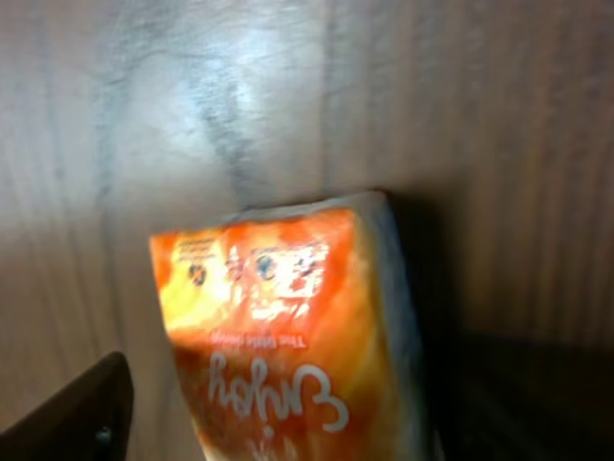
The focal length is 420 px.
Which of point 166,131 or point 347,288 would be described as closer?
point 347,288

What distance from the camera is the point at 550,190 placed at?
0.08m

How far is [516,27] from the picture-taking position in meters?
0.07

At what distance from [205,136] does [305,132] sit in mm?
27

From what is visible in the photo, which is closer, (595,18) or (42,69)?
(595,18)

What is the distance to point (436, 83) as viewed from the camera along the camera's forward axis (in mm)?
82

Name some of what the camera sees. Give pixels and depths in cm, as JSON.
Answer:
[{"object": "orange packet", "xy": [284, 346], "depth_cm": 7.2}]

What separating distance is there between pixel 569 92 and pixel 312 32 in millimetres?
49

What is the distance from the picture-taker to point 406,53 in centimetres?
8.2

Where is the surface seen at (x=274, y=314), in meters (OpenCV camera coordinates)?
(-0.006, 0.015, 0.072)

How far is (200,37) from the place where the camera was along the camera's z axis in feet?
0.32

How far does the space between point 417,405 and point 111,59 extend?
0.11 meters

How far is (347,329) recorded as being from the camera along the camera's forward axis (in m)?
0.07

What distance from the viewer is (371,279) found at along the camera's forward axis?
0.07m

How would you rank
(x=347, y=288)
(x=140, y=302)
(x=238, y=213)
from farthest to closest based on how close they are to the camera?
1. (x=140, y=302)
2. (x=238, y=213)
3. (x=347, y=288)

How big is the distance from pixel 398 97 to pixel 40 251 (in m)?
0.14

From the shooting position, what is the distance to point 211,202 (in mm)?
111

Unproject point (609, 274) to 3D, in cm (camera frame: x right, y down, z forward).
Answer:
(5.6, 0.8, 8.2)
